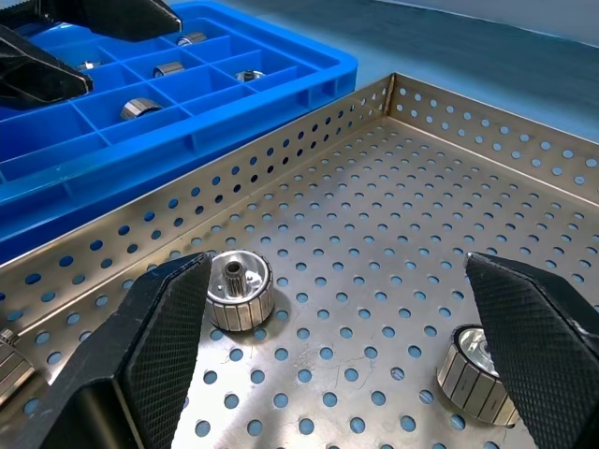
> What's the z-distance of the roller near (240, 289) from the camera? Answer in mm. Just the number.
172
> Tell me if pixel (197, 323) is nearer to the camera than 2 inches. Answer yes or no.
no
